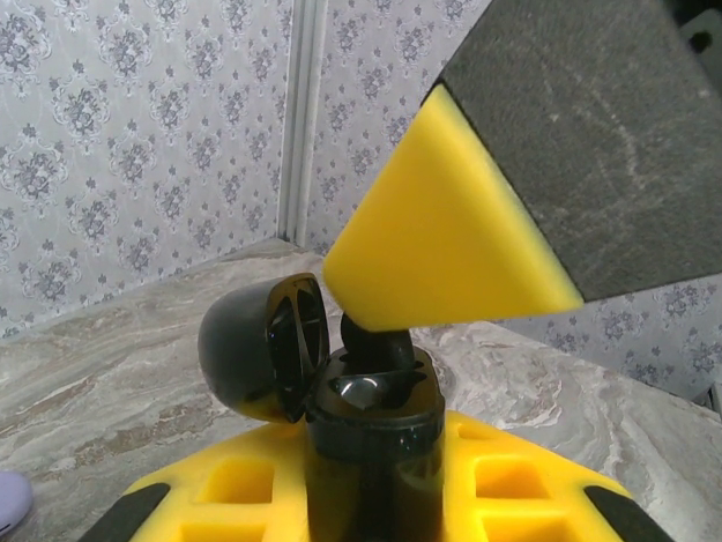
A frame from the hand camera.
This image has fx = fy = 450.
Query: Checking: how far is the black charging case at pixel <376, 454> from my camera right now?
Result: Approximately 5.7 centimetres.
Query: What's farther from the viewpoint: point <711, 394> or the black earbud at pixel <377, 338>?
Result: Point <711, 394>.
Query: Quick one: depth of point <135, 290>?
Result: Approximately 62.2 centimetres.
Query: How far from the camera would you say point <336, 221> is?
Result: Approximately 86.2 centimetres.
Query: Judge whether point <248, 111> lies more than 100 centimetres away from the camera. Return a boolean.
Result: False
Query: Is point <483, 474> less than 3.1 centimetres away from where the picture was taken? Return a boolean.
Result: False
